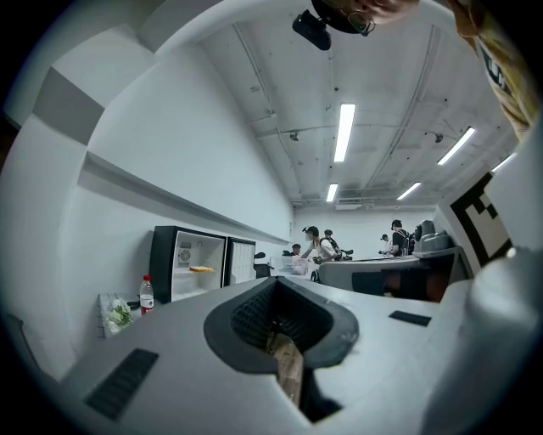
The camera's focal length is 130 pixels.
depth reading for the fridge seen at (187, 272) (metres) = 0.657
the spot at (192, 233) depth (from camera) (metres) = 0.669
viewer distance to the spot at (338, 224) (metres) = 4.499
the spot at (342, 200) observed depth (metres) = 4.364
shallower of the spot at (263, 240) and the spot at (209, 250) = spot at (209, 250)
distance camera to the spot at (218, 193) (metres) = 1.194
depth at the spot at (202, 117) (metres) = 0.921
